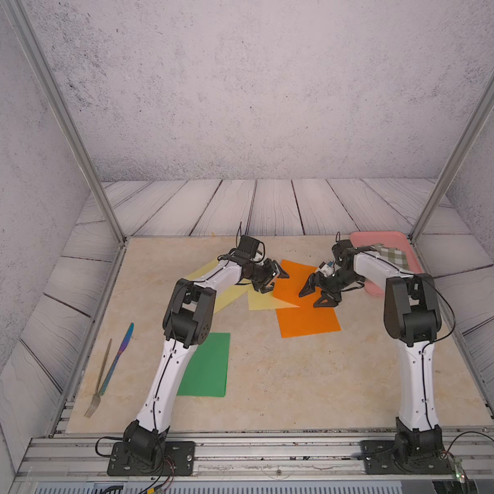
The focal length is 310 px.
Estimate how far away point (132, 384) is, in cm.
88.1
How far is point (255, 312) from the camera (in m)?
1.02
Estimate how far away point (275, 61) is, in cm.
81.2
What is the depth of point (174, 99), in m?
0.88
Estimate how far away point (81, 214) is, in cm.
100.7
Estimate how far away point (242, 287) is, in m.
0.99
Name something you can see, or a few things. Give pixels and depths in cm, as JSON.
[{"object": "green paper sheet front", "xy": [209, 356], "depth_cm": 70.8}, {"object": "iridescent blue knife", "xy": [127, 338], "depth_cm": 96.2}, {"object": "aluminium front rail", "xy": [225, 463], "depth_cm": 74.5}]
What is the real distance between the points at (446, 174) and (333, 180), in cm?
36.6
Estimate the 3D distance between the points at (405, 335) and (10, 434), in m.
0.89
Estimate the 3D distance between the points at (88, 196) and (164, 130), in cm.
35.5
